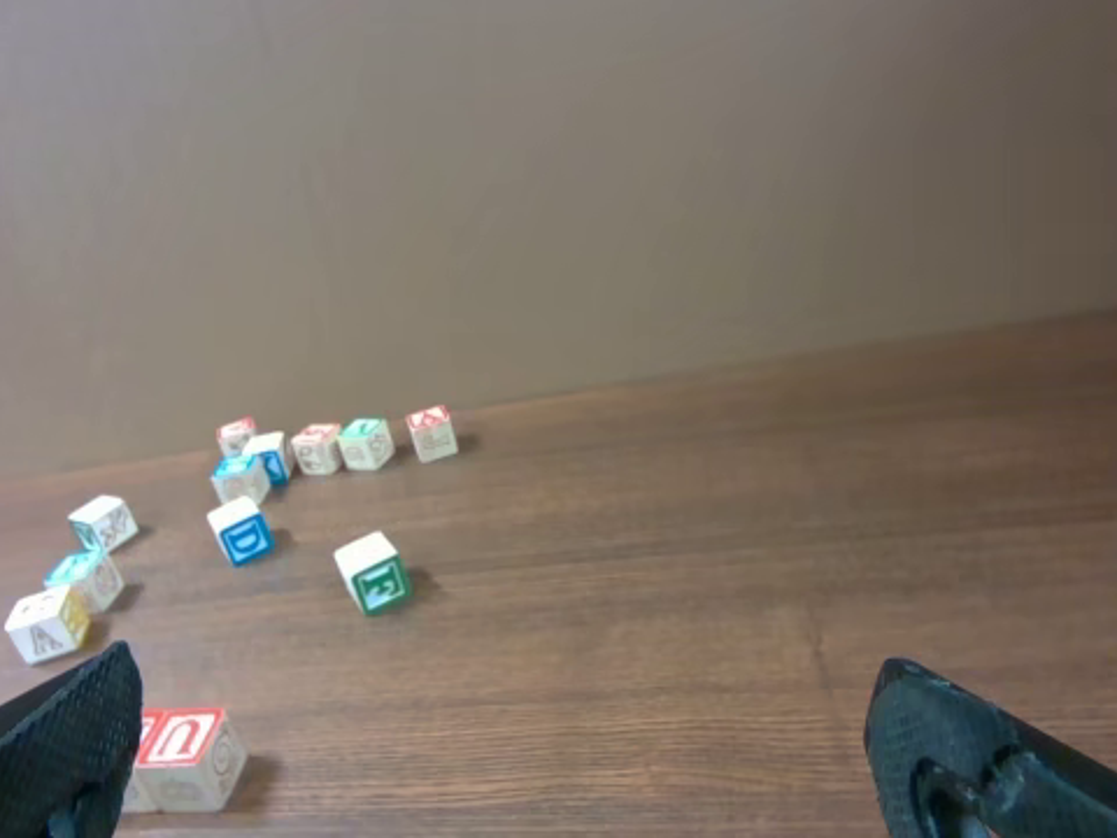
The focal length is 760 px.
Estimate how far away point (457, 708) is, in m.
0.346
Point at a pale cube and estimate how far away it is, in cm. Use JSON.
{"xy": [105, 527], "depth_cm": 55.0}
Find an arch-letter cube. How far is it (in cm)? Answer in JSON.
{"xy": [43, 625], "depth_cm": 43.6}
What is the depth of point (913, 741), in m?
0.084
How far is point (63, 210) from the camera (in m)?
0.607
